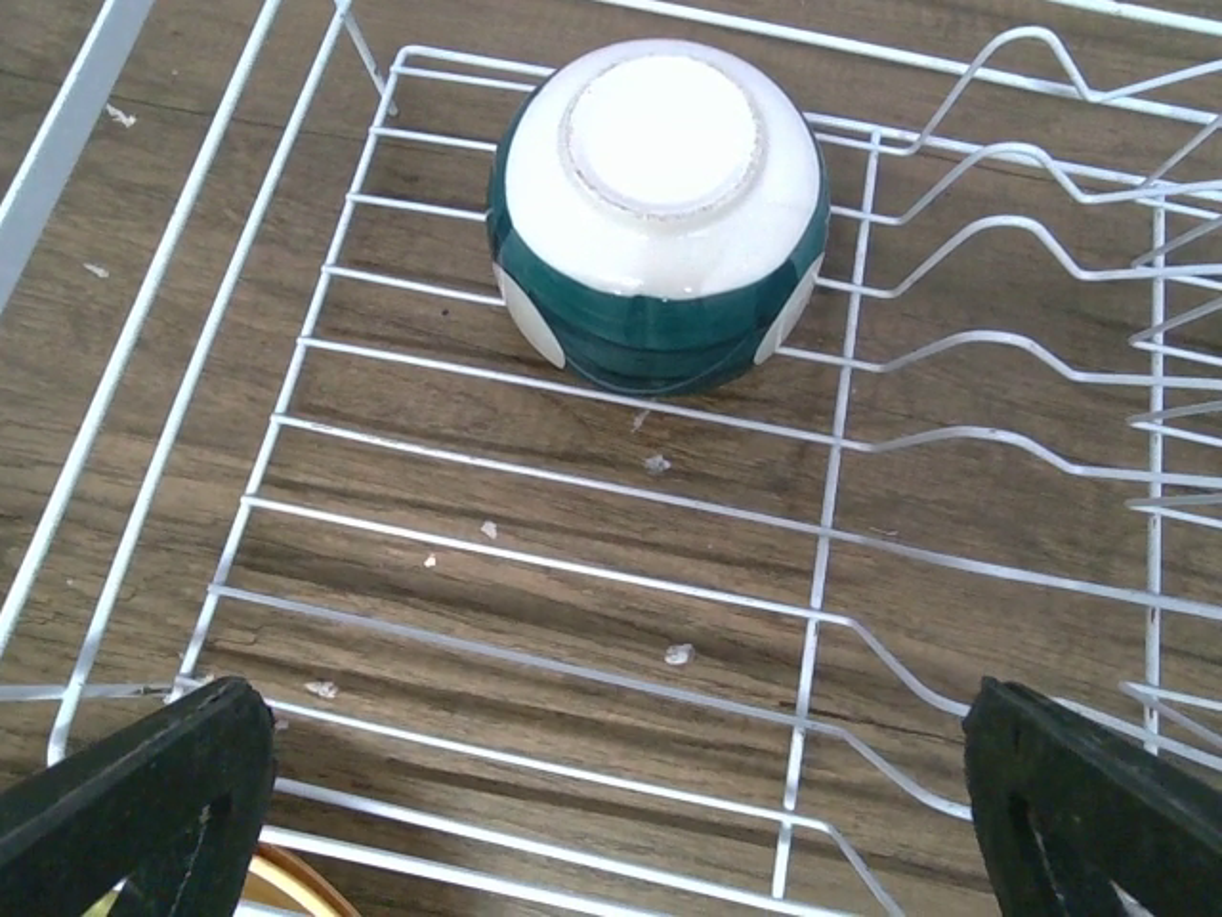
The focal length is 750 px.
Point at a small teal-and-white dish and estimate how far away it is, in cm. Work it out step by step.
Pixel: (659, 209)
Edges: (487, 218), (827, 218)
Size in the image = 827 - 487 = 340 px
True size ≈ 10.2 cm
Distance from the camera = focal length * true size / size in the image = 750 * 10.2 / 340 = 22.5 cm
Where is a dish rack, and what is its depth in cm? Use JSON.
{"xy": [1177, 381], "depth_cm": 26.9}
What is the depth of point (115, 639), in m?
0.245
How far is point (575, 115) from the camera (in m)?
0.211
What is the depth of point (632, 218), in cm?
20.5
